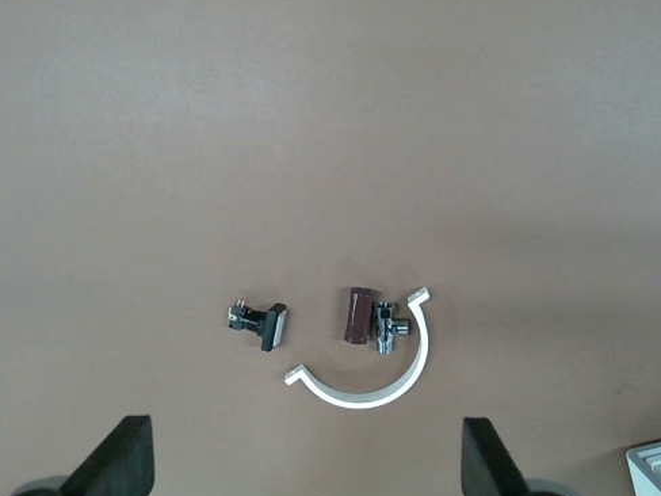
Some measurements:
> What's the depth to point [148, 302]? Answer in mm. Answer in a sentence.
The camera is separated from point [148, 302] by 633 millimeters.
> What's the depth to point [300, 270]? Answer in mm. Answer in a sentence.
The camera is separated from point [300, 270] by 616 millimeters.
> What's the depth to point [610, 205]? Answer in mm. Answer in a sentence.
The camera is separated from point [610, 205] by 582 millimeters.
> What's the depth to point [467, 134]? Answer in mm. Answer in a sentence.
The camera is separated from point [467, 134] by 576 millimeters.
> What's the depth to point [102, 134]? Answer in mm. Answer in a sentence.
The camera is separated from point [102, 134] by 598 millimeters.
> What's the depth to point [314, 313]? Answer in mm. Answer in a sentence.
The camera is separated from point [314, 313] by 625 millimeters.
